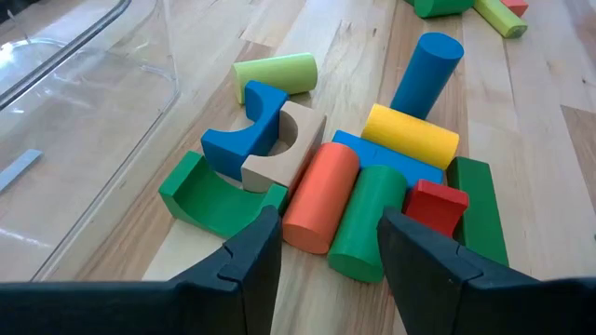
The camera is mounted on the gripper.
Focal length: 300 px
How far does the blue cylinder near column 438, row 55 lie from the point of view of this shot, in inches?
7.4 inches
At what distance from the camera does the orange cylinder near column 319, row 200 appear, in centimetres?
15.5 centimetres
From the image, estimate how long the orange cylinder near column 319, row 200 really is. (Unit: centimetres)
6.3 centimetres
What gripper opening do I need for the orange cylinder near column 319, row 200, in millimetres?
27 millimetres
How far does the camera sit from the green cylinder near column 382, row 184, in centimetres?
16.5 centimetres
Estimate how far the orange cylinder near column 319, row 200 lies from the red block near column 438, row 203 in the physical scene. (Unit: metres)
0.066 metres
